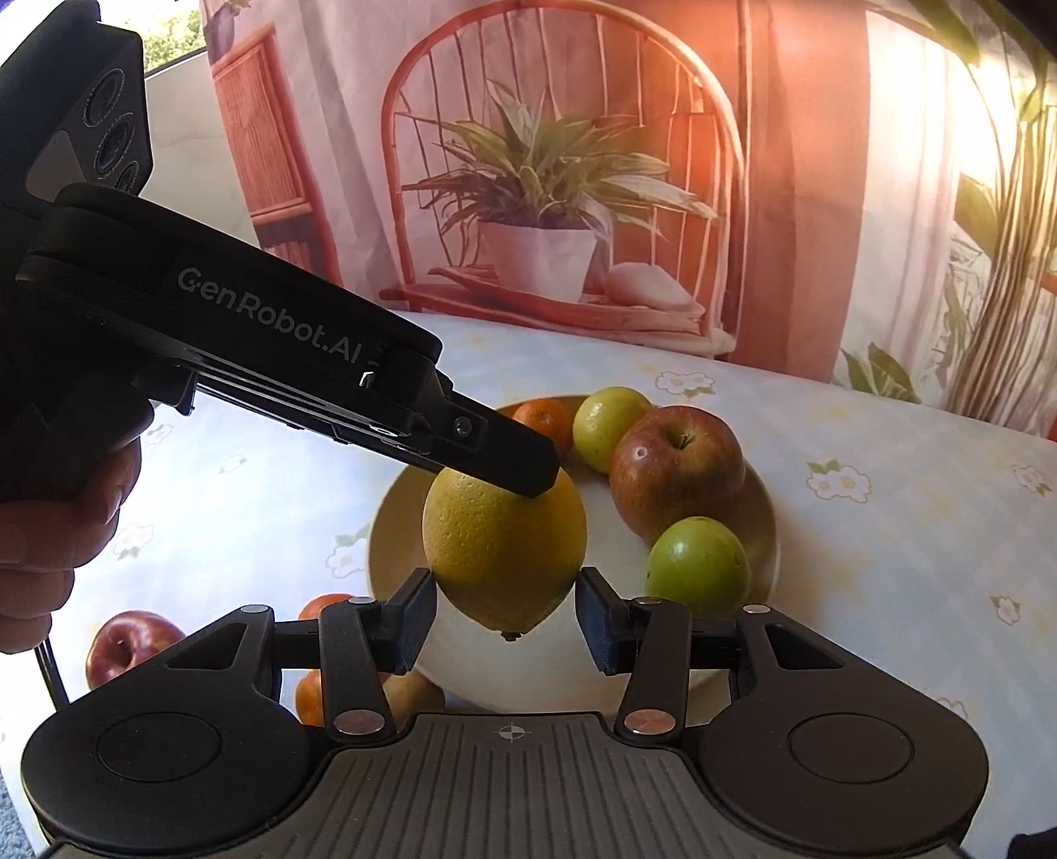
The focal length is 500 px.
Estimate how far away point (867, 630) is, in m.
0.18
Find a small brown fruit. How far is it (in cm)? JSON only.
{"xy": [413, 693], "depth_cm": 17.3}
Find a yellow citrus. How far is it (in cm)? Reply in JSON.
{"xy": [505, 544], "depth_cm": 12.6}
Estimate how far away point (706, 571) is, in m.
0.17
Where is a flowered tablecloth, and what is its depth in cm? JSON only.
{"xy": [891, 528], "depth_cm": 21.6}
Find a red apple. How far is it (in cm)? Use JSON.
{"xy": [125, 645], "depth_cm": 16.2}
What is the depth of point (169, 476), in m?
0.34
